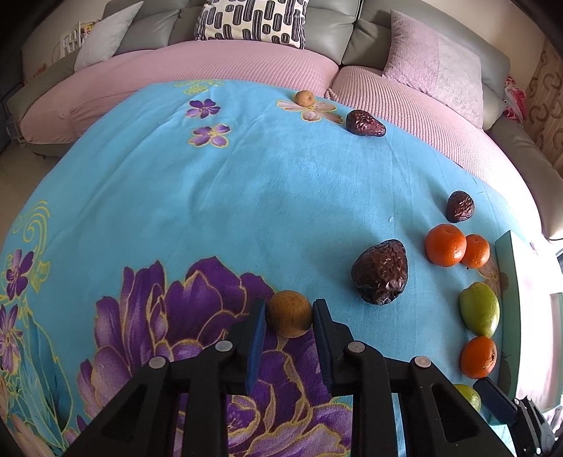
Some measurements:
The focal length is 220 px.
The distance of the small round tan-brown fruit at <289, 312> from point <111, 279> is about 11.4 centimeters.
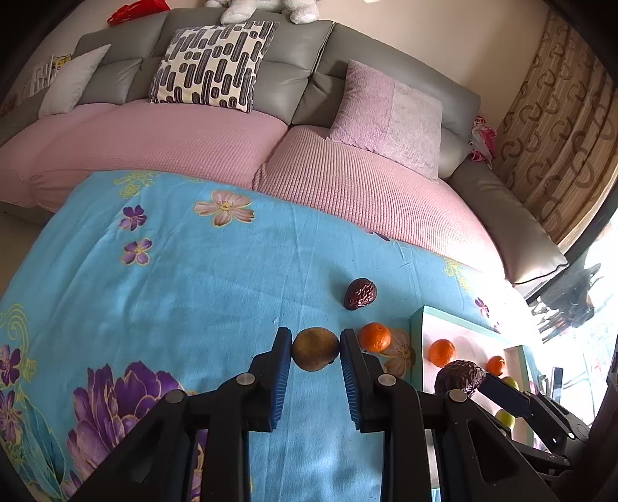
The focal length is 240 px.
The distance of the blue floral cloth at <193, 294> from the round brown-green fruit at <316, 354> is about 17.1 centimeters.
